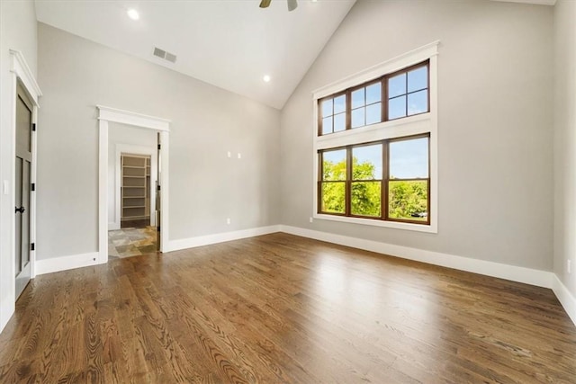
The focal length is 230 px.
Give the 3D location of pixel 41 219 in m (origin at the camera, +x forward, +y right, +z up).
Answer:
(3.11, -3.38, -0.38)

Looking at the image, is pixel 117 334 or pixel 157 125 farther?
pixel 157 125

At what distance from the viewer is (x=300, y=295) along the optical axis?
249cm

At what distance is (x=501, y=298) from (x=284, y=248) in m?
3.08

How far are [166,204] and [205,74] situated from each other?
2.70 meters

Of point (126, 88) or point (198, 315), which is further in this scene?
point (126, 88)

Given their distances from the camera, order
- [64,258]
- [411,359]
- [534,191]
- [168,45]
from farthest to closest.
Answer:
1. [168,45]
2. [64,258]
3. [534,191]
4. [411,359]

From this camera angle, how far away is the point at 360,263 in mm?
3543

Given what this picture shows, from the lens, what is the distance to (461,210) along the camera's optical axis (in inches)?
127

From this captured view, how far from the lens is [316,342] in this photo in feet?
5.63

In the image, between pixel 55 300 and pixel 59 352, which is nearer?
pixel 59 352

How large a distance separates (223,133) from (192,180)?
1266 millimetres

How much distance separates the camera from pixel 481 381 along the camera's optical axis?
1.36m

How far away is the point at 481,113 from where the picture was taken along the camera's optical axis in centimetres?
307

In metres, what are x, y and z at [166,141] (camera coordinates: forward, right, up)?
(4.20, -2.27, 0.94)

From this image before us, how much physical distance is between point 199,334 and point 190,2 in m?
4.38

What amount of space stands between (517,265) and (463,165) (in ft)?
4.64

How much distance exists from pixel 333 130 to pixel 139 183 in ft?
23.1

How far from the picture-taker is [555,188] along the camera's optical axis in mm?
2564

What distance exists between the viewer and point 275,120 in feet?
20.0

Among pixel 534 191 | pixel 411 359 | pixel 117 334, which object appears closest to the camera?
pixel 411 359

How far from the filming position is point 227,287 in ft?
8.86

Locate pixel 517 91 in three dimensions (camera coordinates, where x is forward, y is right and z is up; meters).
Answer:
(2.80, 2.85, 1.25)
